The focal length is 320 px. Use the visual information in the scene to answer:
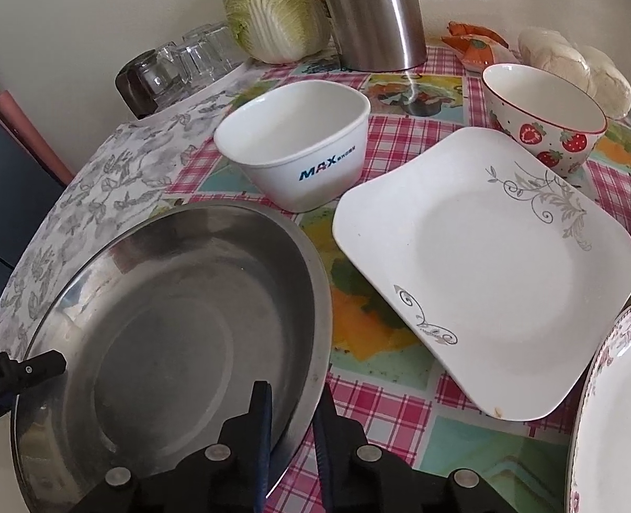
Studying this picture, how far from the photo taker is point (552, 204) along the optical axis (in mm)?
184

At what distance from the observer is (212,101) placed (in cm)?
44.8

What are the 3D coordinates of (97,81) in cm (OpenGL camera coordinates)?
(-64.3, 58.3, -71.6)

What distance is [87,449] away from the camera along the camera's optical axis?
0.142 meters

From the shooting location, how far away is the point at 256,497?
0.196 feet

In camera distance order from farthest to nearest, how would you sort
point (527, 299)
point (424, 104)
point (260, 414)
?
point (424, 104) > point (527, 299) > point (260, 414)

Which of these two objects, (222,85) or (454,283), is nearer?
(454,283)

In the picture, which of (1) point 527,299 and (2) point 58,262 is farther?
(2) point 58,262

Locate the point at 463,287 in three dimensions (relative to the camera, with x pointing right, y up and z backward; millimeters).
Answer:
(87, -15, -173)

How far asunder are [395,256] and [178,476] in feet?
0.511

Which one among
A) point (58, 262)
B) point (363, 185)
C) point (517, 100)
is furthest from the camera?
point (58, 262)

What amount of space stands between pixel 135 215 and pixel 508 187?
0.358 meters

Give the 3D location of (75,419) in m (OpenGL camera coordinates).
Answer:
(-0.169, -0.108, -0.157)

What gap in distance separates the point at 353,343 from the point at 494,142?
186mm

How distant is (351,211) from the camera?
0.617 ft

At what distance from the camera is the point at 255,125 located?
268mm

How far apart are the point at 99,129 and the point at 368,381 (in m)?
1.229

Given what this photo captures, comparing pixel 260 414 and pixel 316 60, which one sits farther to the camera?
pixel 316 60

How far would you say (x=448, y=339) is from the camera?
0.460ft

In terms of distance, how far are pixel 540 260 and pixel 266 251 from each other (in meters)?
0.175

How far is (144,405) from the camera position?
0.517 feet

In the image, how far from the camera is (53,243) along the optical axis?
36.2 cm

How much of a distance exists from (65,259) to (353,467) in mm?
420
